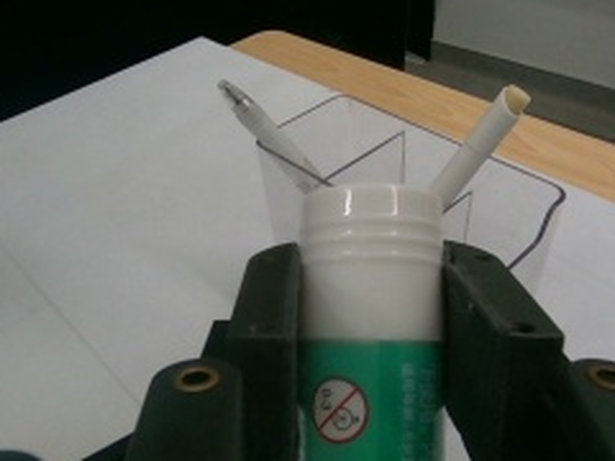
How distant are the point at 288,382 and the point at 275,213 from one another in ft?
0.702

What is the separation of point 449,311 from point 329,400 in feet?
0.081

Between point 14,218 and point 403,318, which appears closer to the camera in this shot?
point 403,318

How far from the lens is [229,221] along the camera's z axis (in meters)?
0.381

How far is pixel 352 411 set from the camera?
0.277 feet

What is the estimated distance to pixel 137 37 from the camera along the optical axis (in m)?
1.115

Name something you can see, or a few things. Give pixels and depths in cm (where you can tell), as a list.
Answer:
- pen [275, 137]: 26.0 cm
- white stick [480, 144]: 23.6 cm
- glue stick [370, 375]: 8.5 cm
- clear organizer [493, 193]

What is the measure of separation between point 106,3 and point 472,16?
3.911 ft

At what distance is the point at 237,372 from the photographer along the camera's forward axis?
0.237 ft

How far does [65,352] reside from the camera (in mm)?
308

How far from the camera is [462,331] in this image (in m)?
0.086

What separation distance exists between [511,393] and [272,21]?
4.759 feet

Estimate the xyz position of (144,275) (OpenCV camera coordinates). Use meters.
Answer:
(-0.102, 0.028, 0.349)

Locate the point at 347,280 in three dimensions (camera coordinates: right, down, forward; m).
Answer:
(0.006, 0.008, 0.090)

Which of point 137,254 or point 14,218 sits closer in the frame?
point 137,254

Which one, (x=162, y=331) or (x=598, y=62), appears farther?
(x=598, y=62)

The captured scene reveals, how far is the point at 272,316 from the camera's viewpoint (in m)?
0.079

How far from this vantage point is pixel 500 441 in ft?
0.241
